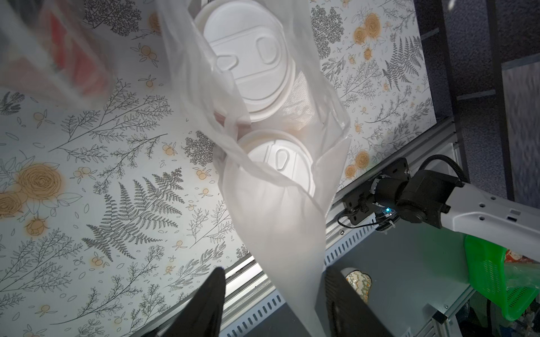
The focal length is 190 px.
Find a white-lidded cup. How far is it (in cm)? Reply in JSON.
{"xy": [240, 29], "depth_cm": 14.0}
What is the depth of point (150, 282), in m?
0.30
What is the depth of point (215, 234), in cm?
32.9
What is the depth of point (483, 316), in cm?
118.3
